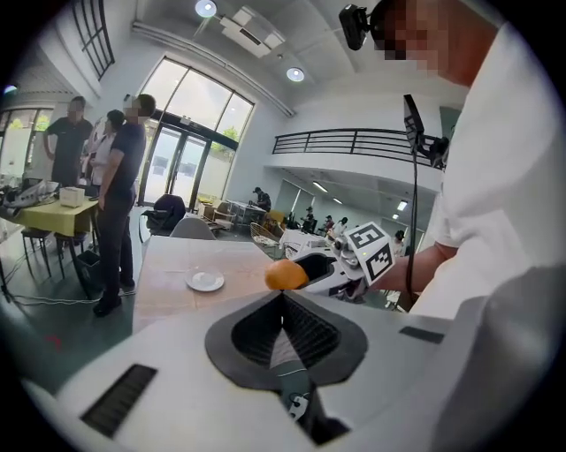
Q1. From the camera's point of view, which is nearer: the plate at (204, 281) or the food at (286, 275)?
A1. The food

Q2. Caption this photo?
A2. Gripper view of a busy indoor workspace

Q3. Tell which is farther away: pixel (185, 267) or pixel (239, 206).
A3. Pixel (239, 206)

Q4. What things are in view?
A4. There is an orange round fruit, a white plate on a table, gripper jaws, several people, chairs, a balcony railing and large windows.

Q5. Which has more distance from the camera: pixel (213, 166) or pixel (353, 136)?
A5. Pixel (213, 166)

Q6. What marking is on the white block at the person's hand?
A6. It has black and white square marker patterns on its faces.

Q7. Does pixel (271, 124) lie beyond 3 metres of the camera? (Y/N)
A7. Y

